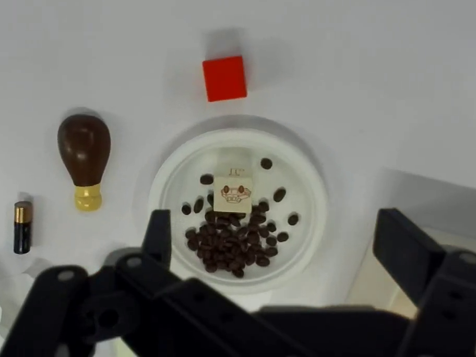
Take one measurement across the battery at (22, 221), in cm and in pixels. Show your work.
Real span ≈ 5.3 cm
Edges: (22, 253), (23, 196)
Span in the image = sqrt((23 - 22)^2 + (253 - 196)^2) = 57 px
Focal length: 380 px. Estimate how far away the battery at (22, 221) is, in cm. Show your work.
Distance = focal length * real span / span in the image = 380 * 5.3 / 57 = 35.3 cm
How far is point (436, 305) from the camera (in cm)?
8.9
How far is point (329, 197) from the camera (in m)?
0.322
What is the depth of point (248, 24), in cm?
28.8
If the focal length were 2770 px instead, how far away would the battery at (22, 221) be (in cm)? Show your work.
Distance = focal length * real span / span in the image = 2770 * 5.3 / 57 = 257.6 cm
